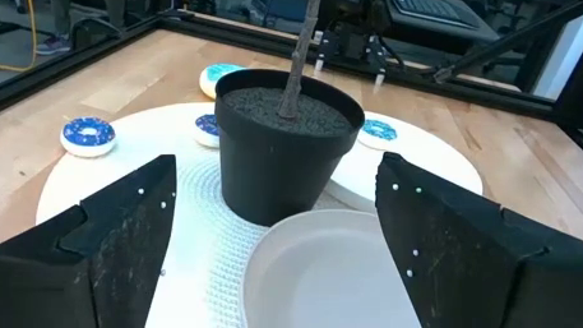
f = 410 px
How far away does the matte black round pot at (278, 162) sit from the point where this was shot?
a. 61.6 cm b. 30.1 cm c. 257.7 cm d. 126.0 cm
b
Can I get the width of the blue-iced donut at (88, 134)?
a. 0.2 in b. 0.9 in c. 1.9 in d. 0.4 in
c
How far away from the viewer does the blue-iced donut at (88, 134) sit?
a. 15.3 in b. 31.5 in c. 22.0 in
a
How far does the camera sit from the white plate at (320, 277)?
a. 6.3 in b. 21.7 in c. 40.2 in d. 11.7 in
d
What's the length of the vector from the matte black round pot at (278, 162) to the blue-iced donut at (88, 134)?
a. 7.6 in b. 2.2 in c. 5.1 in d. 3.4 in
a
